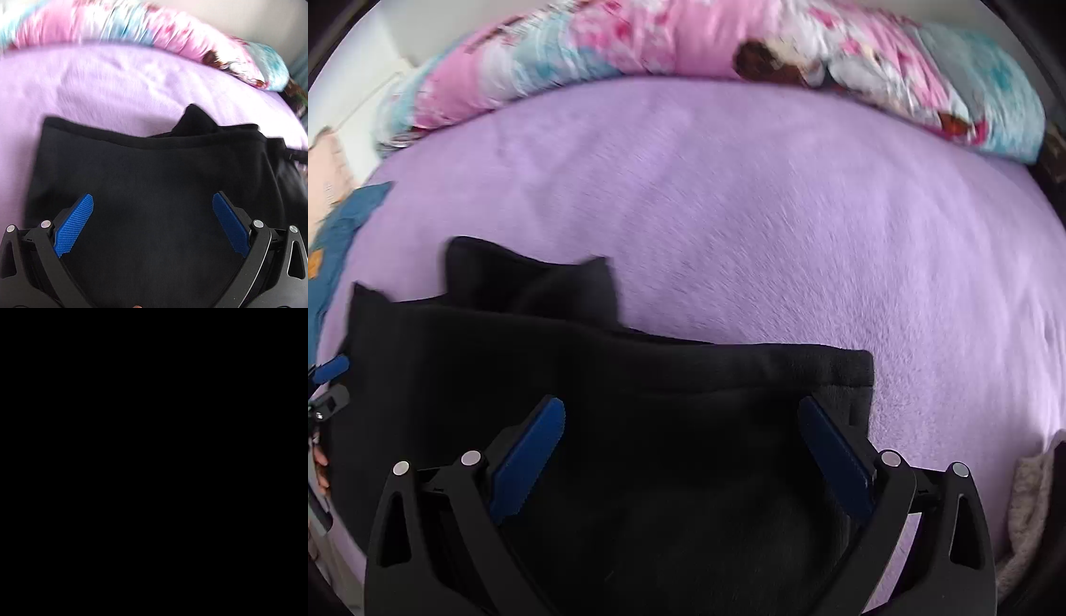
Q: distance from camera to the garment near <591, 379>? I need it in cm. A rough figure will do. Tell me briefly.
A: 15 cm, roughly.
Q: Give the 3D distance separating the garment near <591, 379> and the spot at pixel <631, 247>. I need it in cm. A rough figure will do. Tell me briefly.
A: Somewhere around 12 cm.
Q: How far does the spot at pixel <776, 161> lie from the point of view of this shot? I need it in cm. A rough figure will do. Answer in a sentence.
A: That's 26 cm.
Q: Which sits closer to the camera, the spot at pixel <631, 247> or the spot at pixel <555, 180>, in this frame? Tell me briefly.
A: the spot at pixel <631, 247>
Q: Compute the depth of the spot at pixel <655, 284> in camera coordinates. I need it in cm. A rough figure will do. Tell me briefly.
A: About 21 cm.
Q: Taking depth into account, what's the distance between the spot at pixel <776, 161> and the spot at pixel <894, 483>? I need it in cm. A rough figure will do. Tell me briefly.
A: Just about 29 cm.
